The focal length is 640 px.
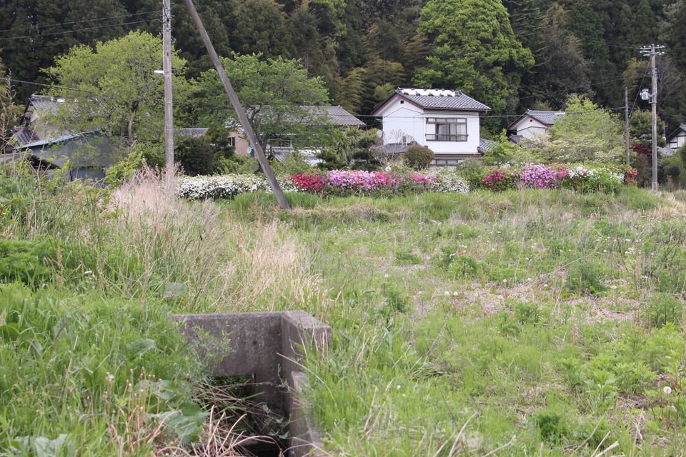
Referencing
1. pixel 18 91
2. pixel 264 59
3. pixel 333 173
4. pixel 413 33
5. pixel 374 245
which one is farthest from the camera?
pixel 413 33

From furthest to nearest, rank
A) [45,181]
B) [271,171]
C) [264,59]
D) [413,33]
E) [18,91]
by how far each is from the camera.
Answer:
[413,33]
[264,59]
[18,91]
[271,171]
[45,181]

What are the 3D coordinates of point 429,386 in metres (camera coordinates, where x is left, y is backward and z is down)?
(-0.42, -3.06, 0.77)

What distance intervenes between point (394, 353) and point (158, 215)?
281cm

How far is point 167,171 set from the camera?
1016 centimetres

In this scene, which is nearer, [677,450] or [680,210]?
[677,450]

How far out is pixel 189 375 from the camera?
3.03 meters

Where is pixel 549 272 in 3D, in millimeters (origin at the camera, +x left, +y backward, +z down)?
(-2154, -6569, 458)

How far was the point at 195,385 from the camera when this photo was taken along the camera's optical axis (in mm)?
3194

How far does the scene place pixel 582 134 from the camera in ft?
105

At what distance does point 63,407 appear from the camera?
7.77 ft

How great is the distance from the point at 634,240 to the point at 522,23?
154 ft

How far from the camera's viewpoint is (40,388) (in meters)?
2.56

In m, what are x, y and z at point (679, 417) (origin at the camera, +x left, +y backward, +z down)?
(-1.64, -3.04, 0.92)

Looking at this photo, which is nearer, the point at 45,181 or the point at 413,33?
the point at 45,181

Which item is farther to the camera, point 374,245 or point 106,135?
point 106,135

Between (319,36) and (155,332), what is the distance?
45.7m

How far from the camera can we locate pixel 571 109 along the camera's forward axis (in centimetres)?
3448

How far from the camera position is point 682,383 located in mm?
3364

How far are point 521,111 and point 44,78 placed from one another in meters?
32.4

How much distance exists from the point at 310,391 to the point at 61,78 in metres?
26.3

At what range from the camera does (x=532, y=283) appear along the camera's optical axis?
20.3 feet

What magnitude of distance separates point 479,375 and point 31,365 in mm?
2308
